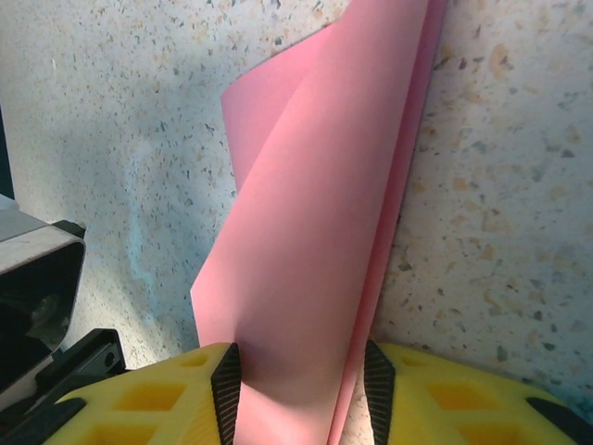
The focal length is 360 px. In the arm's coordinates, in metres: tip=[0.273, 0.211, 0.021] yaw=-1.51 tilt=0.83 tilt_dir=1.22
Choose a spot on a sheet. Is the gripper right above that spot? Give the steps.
Sheet: at (315, 232)
Going straight down, the gripper lands at: (303, 361)
Gap right in the image ≈ 0.012 m
Gap up in the image ≈ 0.035 m
Image right, in the arm's axes = (cos(yaw), sin(yaw)) = (cos(-1.51), sin(-1.51)) = (0.061, -0.998)
Image up, in the arm's axes = (-sin(yaw), cos(yaw)) = (0.998, 0.061)
Move = gap right × image right + gap up × image up = 0.012 × (0.061, -0.998) + 0.035 × (0.998, 0.061) = (0.036, -0.010) m
New position = tip + move = (0.273, 0.211) + (0.036, -0.010) = (0.309, 0.201) m
Distance to move = √(0.036² + (-0.010)²) = 0.037 m
Lined up (within 0.02 m)? 0.037 ≥ 0.02, so no
